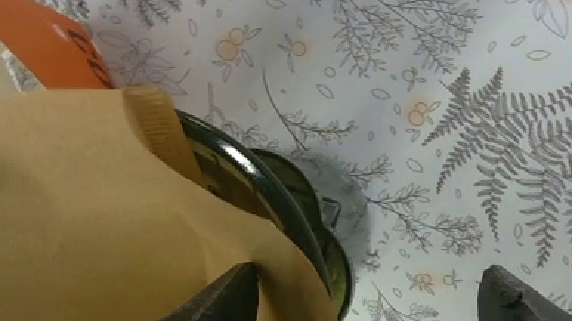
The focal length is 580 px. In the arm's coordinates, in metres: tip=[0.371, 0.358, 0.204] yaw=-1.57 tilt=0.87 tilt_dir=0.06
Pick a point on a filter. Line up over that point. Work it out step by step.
Filter: pixel (53, 225)
Spot straight below the gripper: (389, 234)
Offset right in the picture ≈ -0.076 m
Offset up in the picture ≈ 0.015 m
Picture right, in the arm's axes = (cos(yaw), sin(yaw)) = (cos(-1.57), sin(-1.57)) = (0.001, -1.000)
Picture up, in the arm's axes = (-sin(yaw), cos(yaw)) = (1.000, 0.001)
Move = offset right × picture right + offset up × picture up = -0.076 × (0.001, -1.000) + 0.015 × (1.000, 0.001) = (0.015, 0.076) m
Goal = tip + move = (0.371, 0.358) + (0.015, 0.076) = (0.386, 0.434) m
Length of the move = √(0.015² + 0.076²) = 0.077 m
Lined up to begin with (within 0.02 m)? 0.077 ≥ 0.02, so no
